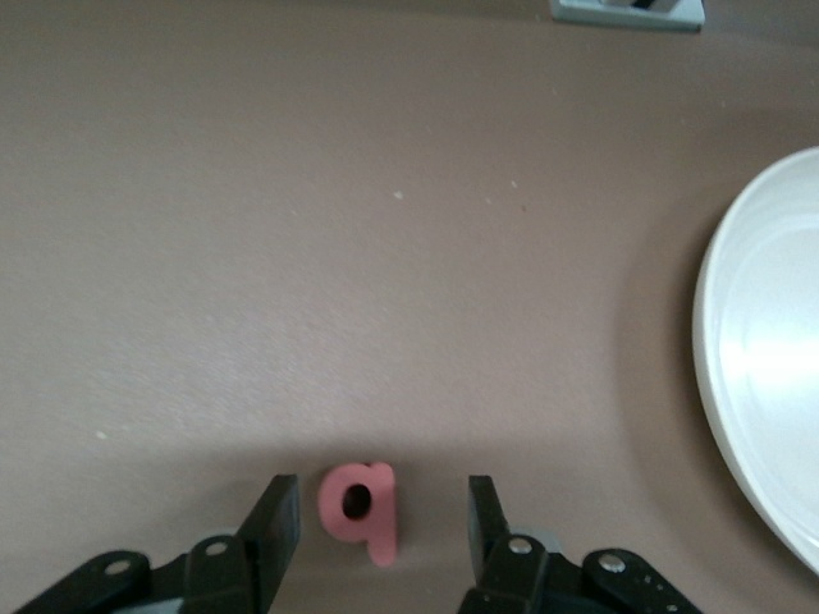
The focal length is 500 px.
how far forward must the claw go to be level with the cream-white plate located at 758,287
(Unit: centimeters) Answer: 6.5 cm forward.
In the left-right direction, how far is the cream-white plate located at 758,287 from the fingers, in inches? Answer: About 6.5 in right, I think.
